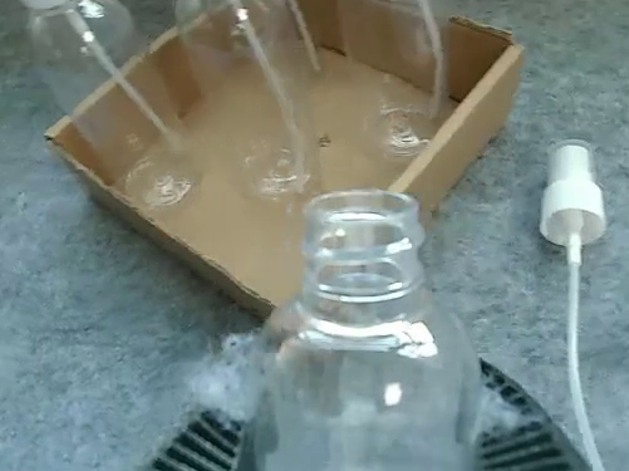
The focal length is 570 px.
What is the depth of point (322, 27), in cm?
29.6
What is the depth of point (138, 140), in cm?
26.4
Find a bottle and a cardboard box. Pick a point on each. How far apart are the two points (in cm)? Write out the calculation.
Bottle: pixel (89, 48), depth: about 21.2 cm
Cardboard box: pixel (226, 232), depth: about 26.0 cm
Offset in the image plane: about 7.7 cm
Depth offset = 26.0 - 21.2 = 4.8 cm
Straight-line distance = sqrt(offset in the image plane^2 + depth offset^2) = sqrt(7.7^2 + 4.8^2) = 9.1 cm
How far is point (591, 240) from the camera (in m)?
0.222
